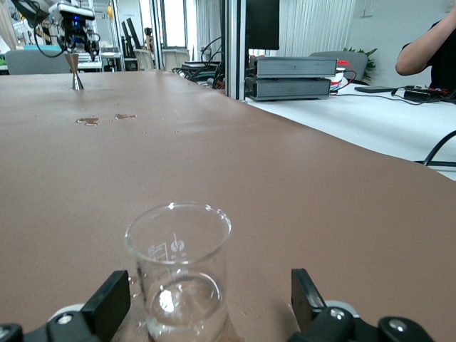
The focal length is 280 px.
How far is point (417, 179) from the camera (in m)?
0.314
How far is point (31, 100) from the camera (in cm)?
77.5
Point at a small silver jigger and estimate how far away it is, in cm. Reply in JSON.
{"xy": [72, 57], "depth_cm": 90.2}
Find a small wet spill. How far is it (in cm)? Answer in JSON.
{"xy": [89, 121], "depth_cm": 55.6}
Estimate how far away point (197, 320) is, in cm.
15.0
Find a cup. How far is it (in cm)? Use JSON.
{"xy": [176, 241], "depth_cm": 21.3}
